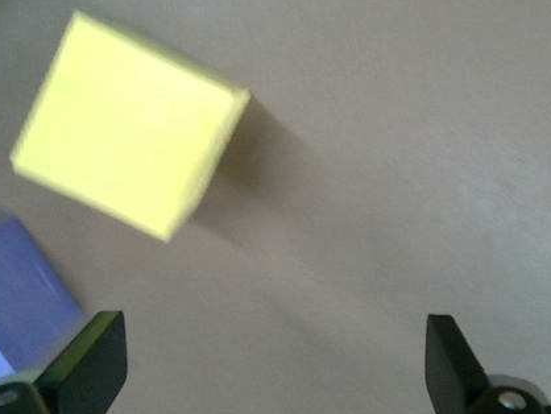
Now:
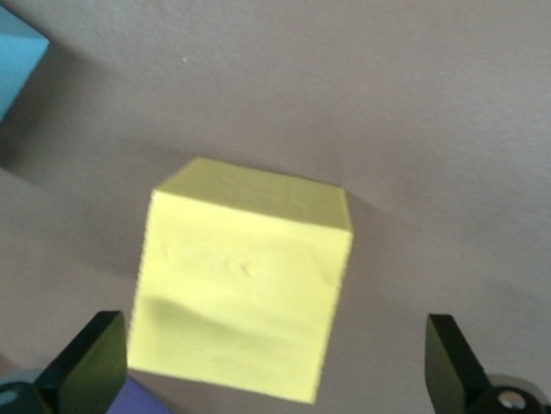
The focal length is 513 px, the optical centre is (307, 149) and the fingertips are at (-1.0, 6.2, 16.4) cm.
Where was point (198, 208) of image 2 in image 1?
[110, 39]
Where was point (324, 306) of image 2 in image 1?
[199, 151]
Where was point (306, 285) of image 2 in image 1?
[188, 129]
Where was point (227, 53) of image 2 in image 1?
out of view
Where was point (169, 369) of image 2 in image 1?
[46, 173]
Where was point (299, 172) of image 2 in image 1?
[216, 67]
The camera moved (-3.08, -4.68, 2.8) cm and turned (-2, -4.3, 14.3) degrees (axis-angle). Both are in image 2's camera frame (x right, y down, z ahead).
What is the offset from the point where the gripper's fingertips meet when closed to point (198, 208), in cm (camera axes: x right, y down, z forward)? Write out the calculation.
Match in image 1: (110, 39)
Lens distortion: small
Corrected for the turn = (110, 39) rotated by (2, 4.3, -14.3) degrees = (129, 70)
Parallax in y = 70 − 208 = -138 px
Pixels from centre = 70 − 149 = -79 px
Depth = (focal length × move down − pixels from centre × move ahead) / parallax = (513 × (-4.68) − (-79) × 2.8) / (-138) = (-2400.84 − (-221.2)) / (-138) = -2179.64 / (-138) = 15.8 cm
Right of the camera = (x − centre x) × depth / focal length = (198 − 307) × 15.8 / 513 = -3.4 cm
Down from the camera = (y − centre y) × depth / focal length = (208 − 149) × 15.8 / 513 = 1.8 cm
Offset = (right, down, depth) − fingertips = (-3.4, 1.8, 15.8) − (-1.0, 6.2, 16.4) = (-2.4, -4.4, -0.6) cm
If I closed now, would that point be between the fingertips? no
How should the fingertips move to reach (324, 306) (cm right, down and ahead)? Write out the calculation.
Match in image 1: (199, 151)
Lens distortion: small
Corrected for the turn = (199, 151) rotated by (2, 4.3, -14.3) degrees = (240, 155)
Parallax in y = 155 − 306 = -151 px
Pixels from centre = 155 − 149 = 6 px
Depth = (focal length × move down − pixels from centre × move ahead) / parallax = (513 × (-4.68) − 6 × 2.8) / (-151) = (-2400.84 − 16.8) / (-151) = -2417.64 / (-151) = 16.0 cm
Right of the camera = (x − centre x) × depth / focal length = (324 − 307) × 16.0 / 513 = 0.5 cm
Down from the camera = (y − centre y) × depth / focal length = (306 − 149) × 16.0 / 513 = 4.9 cm
Offset = (right, down, depth) − fingertips = (0.5, 4.9, 16.0) − (-1.0, 6.2, 16.4) = (1.5, -1.3, -0.4) cm
If I closed now, would that point be between the fingertips? maybe
